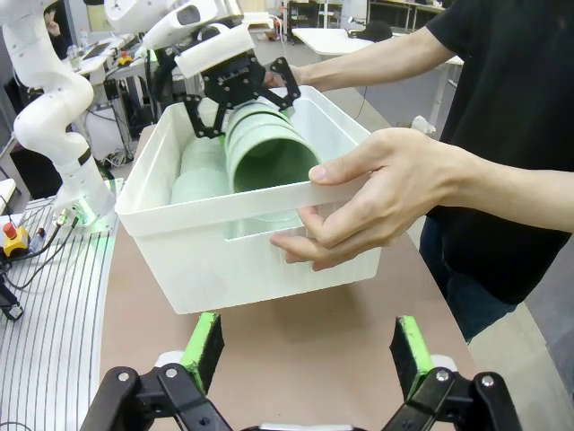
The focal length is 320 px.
Operator: What's the length of the vector from the surface at x=546, y=302 to the surface at x=45, y=262?
Robot: about 243.5 cm
Operator: In terms of distance from the camera, by what margin does the surface at x=45, y=262 exceed the surface at x=238, y=399?
Robot: about 32.2 cm
Operator: In terms of distance to the camera, which is greater: the surface at x=49, y=293 or the surface at x=546, y=302?
Robot: the surface at x=546, y=302
Operator: Find the depth of the surface at x=133, y=329.
Robot: about 49.2 cm
Operator: camera to the surface at x=203, y=341 distance pls
Robot: about 11.1 cm
Operator: distance from camera to the surface at x=523, y=44?
Robot: about 30.2 cm
